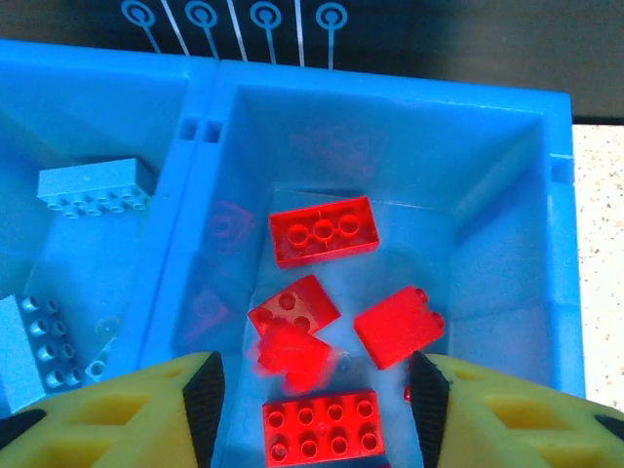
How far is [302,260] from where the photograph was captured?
0.779ft

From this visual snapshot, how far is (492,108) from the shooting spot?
158mm

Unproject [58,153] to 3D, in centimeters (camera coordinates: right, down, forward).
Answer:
(-17.3, -5.4, 25.6)

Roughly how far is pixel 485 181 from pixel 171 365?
0.182 m

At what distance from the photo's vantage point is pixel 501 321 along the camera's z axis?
0.559 feet

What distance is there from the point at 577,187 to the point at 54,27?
14.09 inches

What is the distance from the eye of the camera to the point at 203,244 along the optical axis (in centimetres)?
15.0

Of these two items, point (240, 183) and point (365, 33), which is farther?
point (365, 33)

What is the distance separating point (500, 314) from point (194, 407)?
148 millimetres

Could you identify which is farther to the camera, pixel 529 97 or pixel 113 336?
pixel 113 336

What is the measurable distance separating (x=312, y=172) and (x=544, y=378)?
0.155m

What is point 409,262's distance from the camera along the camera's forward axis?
0.814 ft

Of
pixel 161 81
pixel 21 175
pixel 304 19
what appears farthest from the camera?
pixel 21 175

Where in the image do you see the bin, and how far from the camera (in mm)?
[390,82], 162 mm

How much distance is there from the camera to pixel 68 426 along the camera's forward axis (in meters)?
0.058

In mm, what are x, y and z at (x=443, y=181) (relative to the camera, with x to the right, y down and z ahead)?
(76, -30, 218)

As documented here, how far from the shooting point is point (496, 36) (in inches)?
8.51

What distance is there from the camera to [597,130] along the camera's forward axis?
0.277 meters
